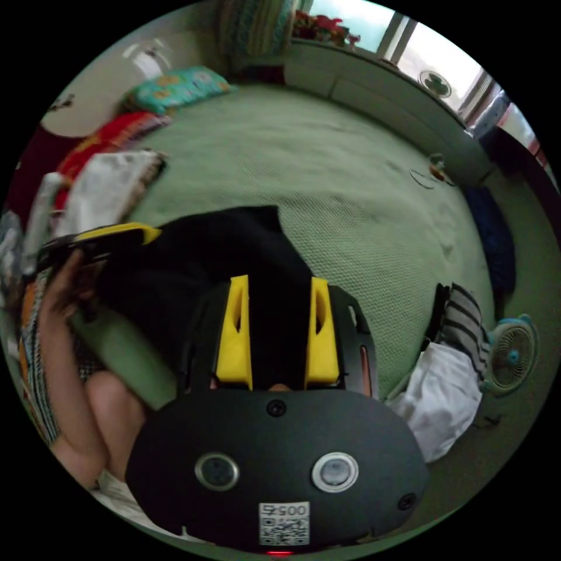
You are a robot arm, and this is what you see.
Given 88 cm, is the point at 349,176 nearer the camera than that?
yes
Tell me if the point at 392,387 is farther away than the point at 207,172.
no
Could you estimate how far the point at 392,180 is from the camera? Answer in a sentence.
The distance between the lens and the point at 392,180 is 42.6 cm.
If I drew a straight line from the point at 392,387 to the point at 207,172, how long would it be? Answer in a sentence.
Measured in 3D, the distance from the point at 392,387 to the point at 207,172 is 60.8 cm.
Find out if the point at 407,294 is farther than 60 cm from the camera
no
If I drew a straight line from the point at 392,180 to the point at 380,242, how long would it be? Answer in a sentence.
Going straight from the point at 392,180 to the point at 380,242 covers 33.4 cm.
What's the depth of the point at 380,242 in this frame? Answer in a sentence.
The camera depth at the point at 380,242 is 32.1 cm.
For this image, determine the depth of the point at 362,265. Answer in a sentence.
The range from the camera to the point at 362,265 is 29.8 cm.
